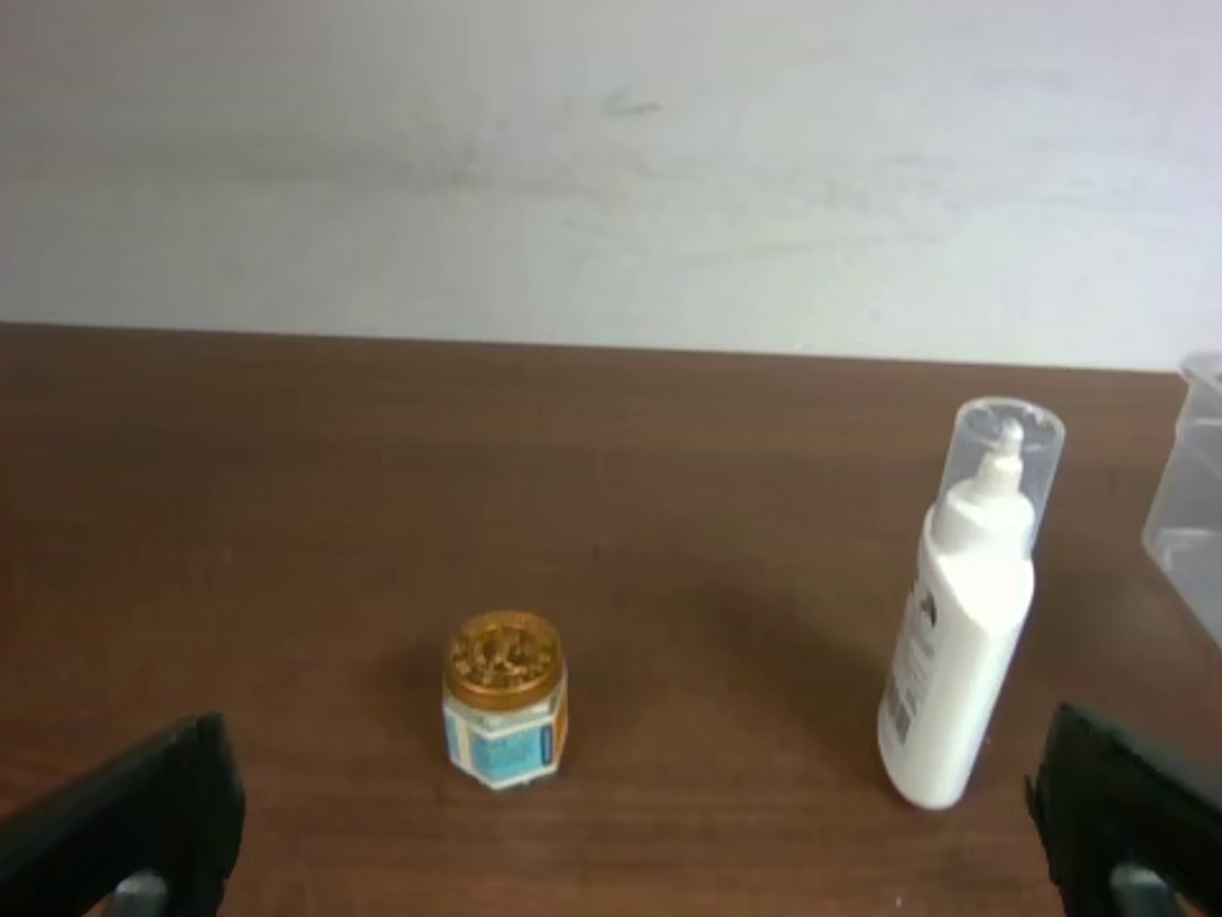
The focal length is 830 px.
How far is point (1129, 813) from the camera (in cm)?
8.1
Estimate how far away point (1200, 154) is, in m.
0.550
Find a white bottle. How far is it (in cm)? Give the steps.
Location: (976, 569)
Edge pixels: (913, 590), (1025, 617)
Span in pixels = sqrt((1025 - 913)^2 + (617 - 590)^2) = 115 px
True span: about 3.2 cm
Distance from the camera = focal length * true span / span in pixels = 830 * 3.2 / 115 = 23.1 cm
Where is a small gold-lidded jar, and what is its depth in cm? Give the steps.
Location: (505, 714)
Edge pixels: (505, 612), (505, 788)
Span in pixels = 788 - 612 = 176 px
True span: about 6.0 cm
Distance from the camera = focal length * true span / span in pixels = 830 * 6.0 / 176 = 28.3 cm
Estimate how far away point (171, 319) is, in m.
0.648
